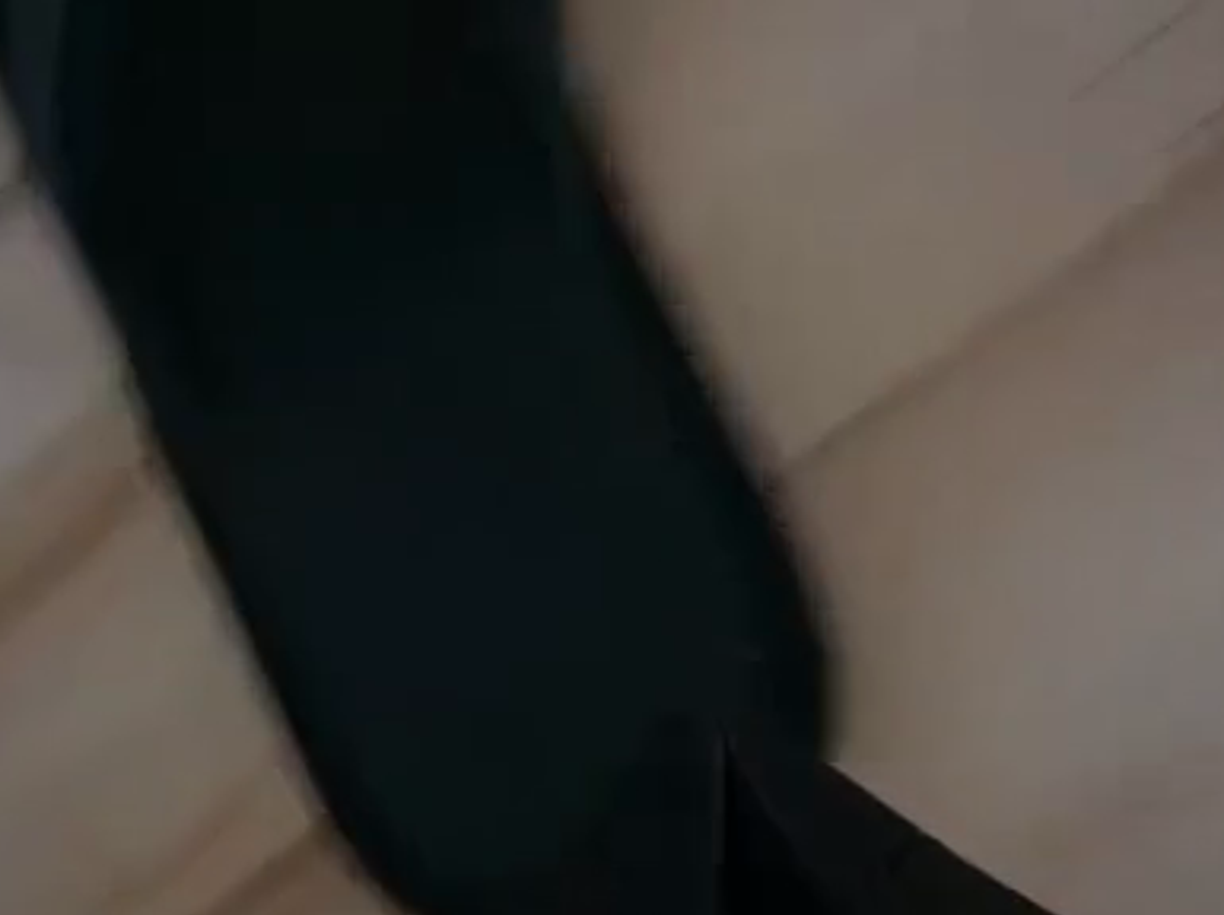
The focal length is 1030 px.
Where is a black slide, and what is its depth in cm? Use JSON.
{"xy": [472, 490], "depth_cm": 17.3}
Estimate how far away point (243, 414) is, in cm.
18.2
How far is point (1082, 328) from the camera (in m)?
0.160
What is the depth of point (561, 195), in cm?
17.9
